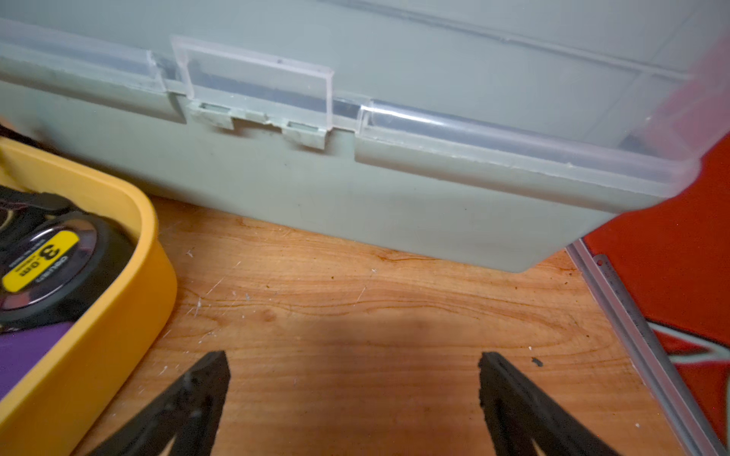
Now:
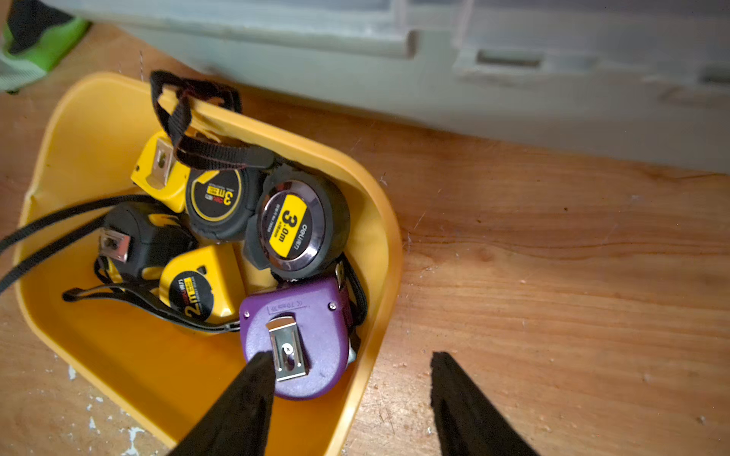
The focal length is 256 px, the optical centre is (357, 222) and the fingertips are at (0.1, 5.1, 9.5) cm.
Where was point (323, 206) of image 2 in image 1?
[98, 239]
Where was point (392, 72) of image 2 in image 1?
[179, 136]
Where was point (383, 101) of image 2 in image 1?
[191, 176]
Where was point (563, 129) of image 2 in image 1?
[305, 202]
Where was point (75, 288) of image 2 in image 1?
out of view
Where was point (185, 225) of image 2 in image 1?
out of view
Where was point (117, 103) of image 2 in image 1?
out of view
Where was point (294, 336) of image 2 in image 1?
out of view
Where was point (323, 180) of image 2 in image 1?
[115, 228]
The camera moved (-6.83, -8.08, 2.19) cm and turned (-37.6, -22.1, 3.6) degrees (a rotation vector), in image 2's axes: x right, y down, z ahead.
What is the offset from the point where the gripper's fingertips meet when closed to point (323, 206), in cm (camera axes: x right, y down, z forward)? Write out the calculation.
In image 1: (98, 239)
Lens distortion: small
With the camera's turn undone = (98, 239) rotated by (37.6, 22.1, -3.6) degrees = (223, 83)
Parallax in y = 83 - 206 = -123 px
Pixels from centre = 83 - 222 = -139 px
Depth = (focal length * move down - pixels from centre * move ahead) / parallax = (256 * (-8.08) - (-139) * 2.19) / (-123) = (-2068.48 - (-304.41)) / (-123) = -1764.07 / (-123) = 14.3 cm
Right of the camera = (x - centre x) * depth / focal length = (323 - 357) * 14.3 / 256 = -1.9 cm
Down from the camera = (y - centre y) * depth / focal length = (206 - 222) * 14.3 / 256 = -0.9 cm
Offset = (right, down, depth) - fingertips = (-1.9, -0.9, 14.3) - (0.1, 5.1, 9.5) = (-2.0, -6.0, 4.8) cm
If I closed now, would that point be between the fingertips? no
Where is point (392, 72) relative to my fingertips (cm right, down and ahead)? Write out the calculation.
In image 1: (179, 136)
Lens distortion: small
With the camera's turn undone = (179, 136) rotated by (37.6, 22.1, -3.6) degrees = (235, -77)
Parallax in x = 235 - 392 = -157 px
Pixels from centre = 235 - 357 = -122 px
Depth = (focal length * move right - pixels from centre * move ahead) / parallax = (256 * (-6.83) - (-122) * 2.19) / (-157) = (-1748.48 - (-267.18)) / (-157) = -1481.3 / (-157) = 9.4 cm
Right of the camera ≈ 1.3 cm
Down from the camera ≈ -5.2 cm
Offset = (right, down, depth) - fingertips = (1.3, -5.2, 9.4) - (0.1, 5.1, 9.5) = (1.2, -10.3, -0.1) cm
If I closed now, would that point be between the fingertips? no
